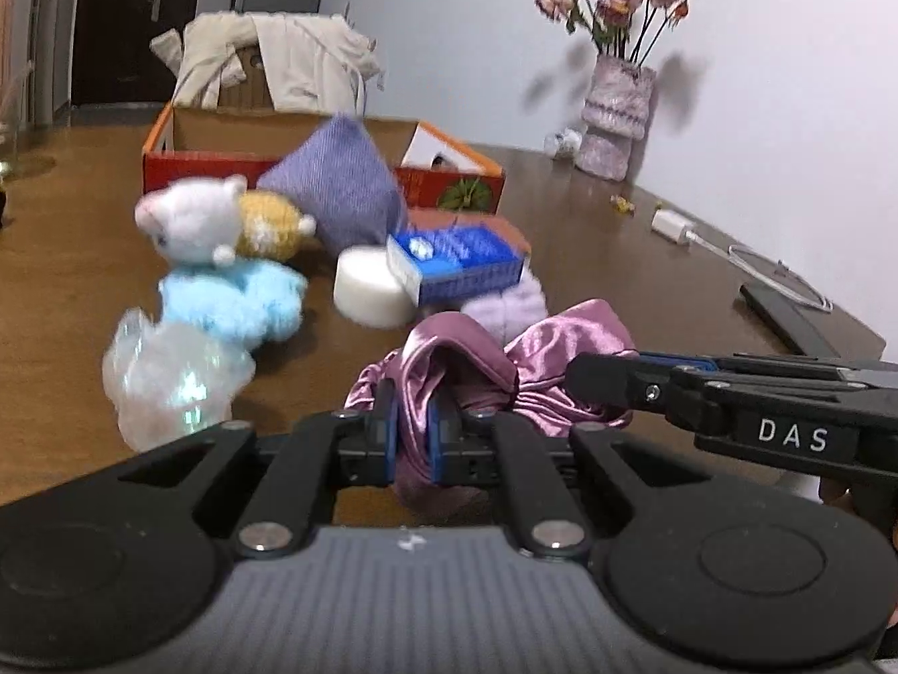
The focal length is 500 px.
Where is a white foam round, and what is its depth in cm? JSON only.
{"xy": [365, 285], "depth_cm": 31.6}
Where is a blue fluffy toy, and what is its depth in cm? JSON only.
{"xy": [236, 298], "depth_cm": 25.4}
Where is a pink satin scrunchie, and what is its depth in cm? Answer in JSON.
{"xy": [470, 356], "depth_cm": 15.0}
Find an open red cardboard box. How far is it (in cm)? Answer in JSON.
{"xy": [202, 161], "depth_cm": 35.6}
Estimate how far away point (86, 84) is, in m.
3.697
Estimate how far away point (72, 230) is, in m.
0.351
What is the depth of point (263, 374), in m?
0.260
